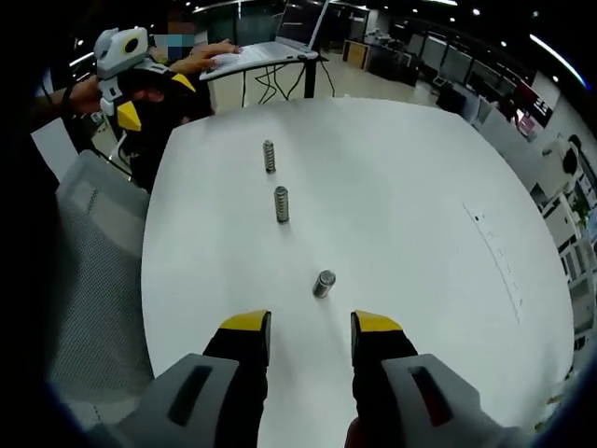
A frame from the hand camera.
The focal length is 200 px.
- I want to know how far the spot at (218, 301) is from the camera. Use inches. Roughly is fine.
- 8 inches
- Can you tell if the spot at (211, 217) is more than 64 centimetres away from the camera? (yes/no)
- no
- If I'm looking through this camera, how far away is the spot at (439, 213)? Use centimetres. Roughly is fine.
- 29 centimetres
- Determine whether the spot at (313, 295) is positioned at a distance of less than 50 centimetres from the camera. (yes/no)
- yes
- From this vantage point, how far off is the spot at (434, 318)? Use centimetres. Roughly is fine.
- 20 centimetres
